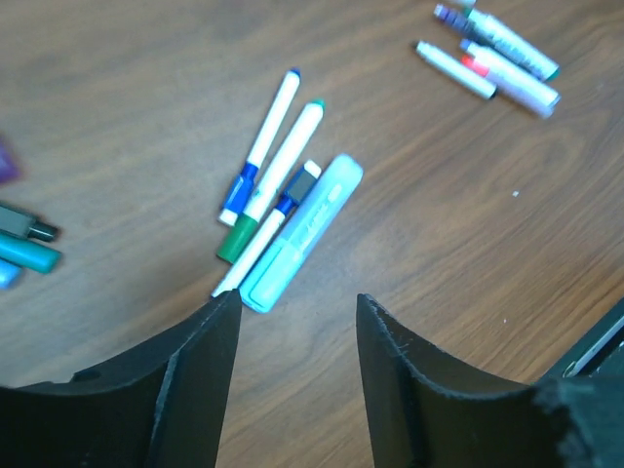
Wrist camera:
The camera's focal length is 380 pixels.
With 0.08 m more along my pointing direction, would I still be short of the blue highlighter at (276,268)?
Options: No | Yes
No
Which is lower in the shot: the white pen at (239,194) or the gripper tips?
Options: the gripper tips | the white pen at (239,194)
the gripper tips
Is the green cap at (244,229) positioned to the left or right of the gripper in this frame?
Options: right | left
left
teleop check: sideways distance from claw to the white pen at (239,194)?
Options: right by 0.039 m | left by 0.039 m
left by 0.039 m
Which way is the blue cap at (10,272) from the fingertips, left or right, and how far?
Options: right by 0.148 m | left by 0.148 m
left by 0.148 m
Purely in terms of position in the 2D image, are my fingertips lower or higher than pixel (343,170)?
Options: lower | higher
lower
